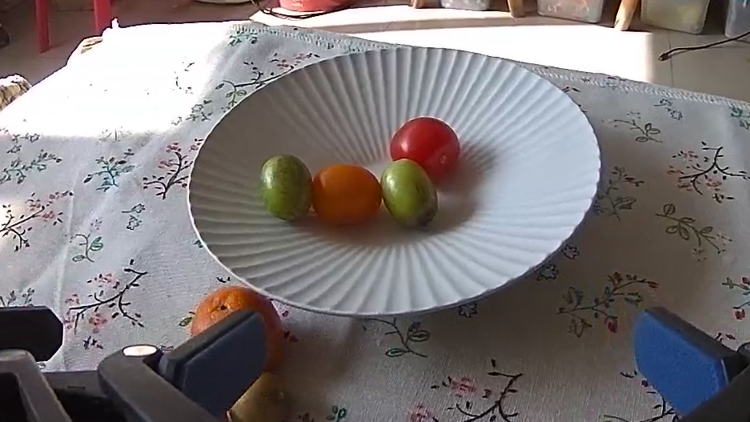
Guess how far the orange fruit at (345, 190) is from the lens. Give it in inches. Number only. 11.7
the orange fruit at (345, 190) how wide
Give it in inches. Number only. 1.4
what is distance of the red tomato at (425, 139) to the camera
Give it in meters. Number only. 0.319
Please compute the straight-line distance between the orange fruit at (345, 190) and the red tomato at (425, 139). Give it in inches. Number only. 2.1
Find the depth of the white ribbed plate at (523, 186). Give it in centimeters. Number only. 30.3
